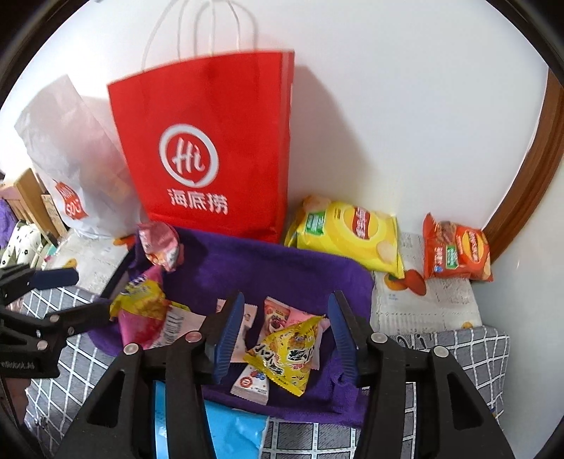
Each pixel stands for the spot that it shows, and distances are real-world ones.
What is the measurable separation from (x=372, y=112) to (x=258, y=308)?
11.85 inches

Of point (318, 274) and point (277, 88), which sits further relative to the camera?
point (318, 274)

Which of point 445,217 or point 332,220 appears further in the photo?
point 445,217

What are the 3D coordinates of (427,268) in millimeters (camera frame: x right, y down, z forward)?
(241, 47, 312)

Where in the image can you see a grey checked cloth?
(458, 357)

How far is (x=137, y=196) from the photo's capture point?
0.31 m

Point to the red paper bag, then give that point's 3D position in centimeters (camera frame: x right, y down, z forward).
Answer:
(208, 155), at (-8.6, -9.4, 21.6)

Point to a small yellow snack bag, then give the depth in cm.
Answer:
[286,353], 16.4 cm

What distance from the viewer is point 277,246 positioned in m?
0.29

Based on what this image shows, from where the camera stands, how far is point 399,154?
284mm

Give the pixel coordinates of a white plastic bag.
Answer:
[67,166]

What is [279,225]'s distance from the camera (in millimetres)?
301

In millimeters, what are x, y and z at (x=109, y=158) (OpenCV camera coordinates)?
(-285, -132, 246)

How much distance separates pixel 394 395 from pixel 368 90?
311 mm

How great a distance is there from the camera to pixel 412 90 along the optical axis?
0.21 metres

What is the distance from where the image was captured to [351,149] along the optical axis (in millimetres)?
293

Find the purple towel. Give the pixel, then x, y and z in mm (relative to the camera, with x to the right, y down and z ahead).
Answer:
[275, 268], at (-15, 38, 297)

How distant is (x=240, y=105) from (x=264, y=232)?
0.543 feet

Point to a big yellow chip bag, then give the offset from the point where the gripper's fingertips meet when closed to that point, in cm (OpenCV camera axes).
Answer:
(349, 233), offset (9.1, -4.7, 18.0)

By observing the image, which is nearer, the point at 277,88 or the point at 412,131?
the point at 277,88

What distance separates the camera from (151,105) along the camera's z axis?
0.558 feet

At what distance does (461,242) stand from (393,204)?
0.16 metres

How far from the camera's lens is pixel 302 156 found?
1.031 ft
